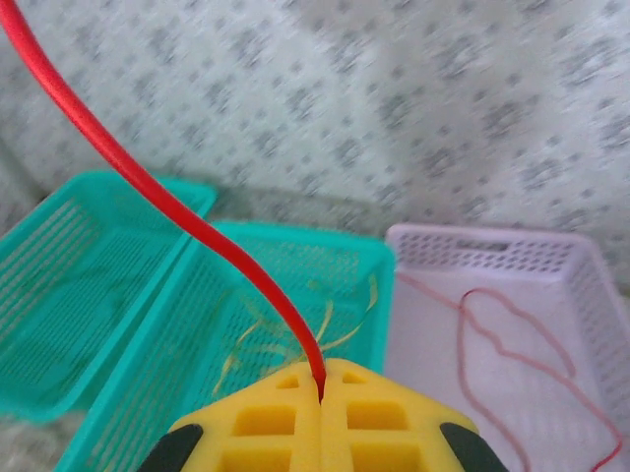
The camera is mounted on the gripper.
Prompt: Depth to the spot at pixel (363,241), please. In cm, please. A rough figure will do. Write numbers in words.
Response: Forty-eight centimetres.

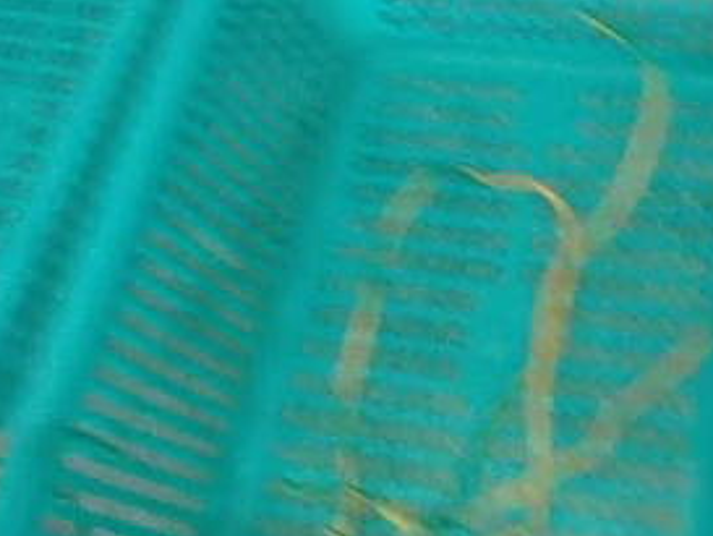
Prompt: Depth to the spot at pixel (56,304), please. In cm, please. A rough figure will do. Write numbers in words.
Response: Forty-one centimetres.

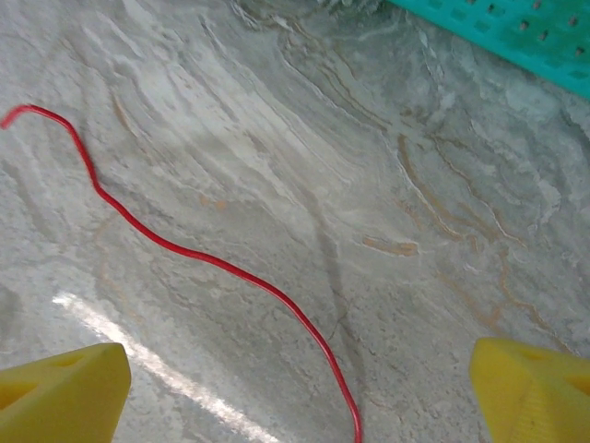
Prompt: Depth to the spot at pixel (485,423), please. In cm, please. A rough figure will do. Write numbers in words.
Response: Fifteen centimetres.

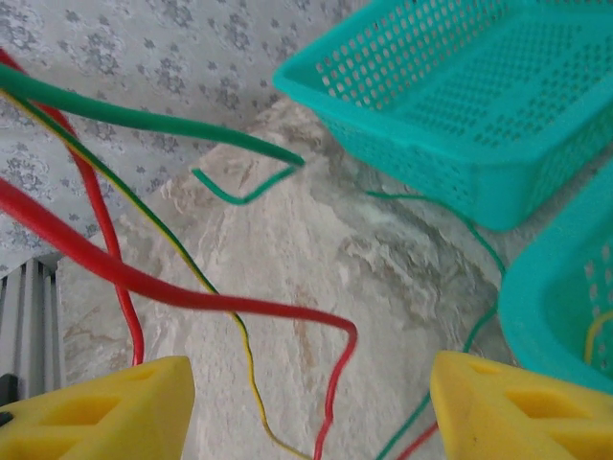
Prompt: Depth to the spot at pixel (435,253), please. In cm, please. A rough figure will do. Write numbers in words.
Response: Twenty-eight centimetres.

